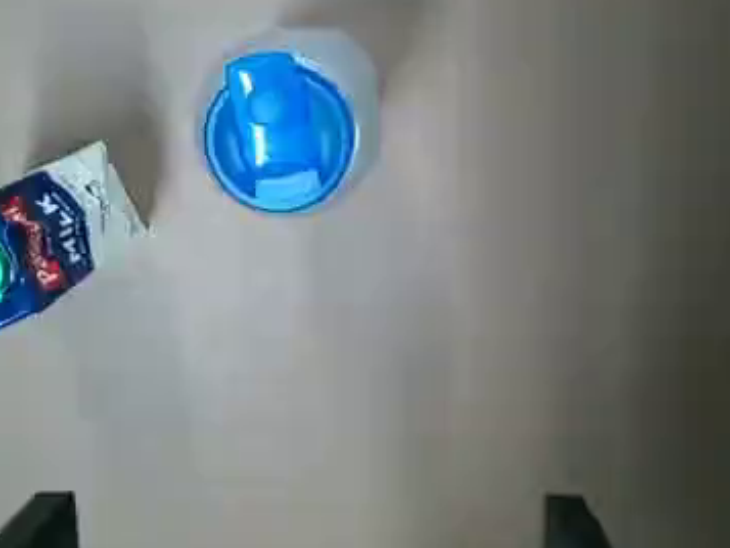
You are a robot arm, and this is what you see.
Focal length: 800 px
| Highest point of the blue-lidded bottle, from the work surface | 253 millimetres |
